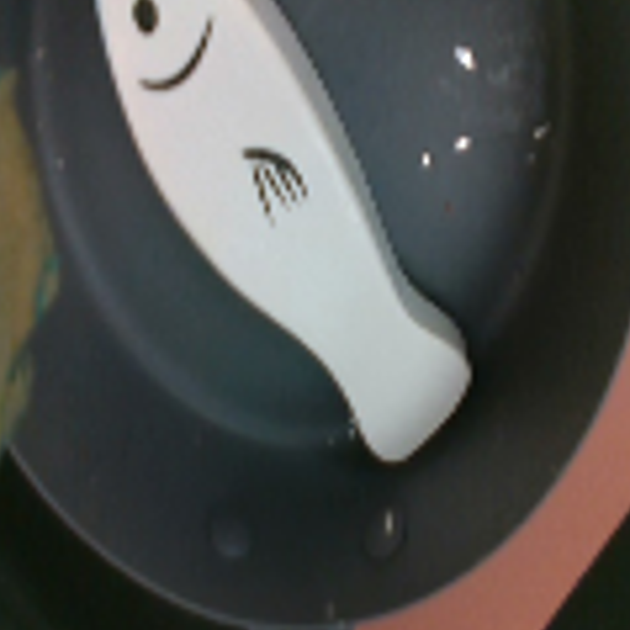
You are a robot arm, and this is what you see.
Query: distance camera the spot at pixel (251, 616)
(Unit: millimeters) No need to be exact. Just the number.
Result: 131
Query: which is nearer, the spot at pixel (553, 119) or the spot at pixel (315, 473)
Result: spot at pixel (553, 119)
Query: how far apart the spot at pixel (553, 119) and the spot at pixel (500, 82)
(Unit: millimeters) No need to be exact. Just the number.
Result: 12
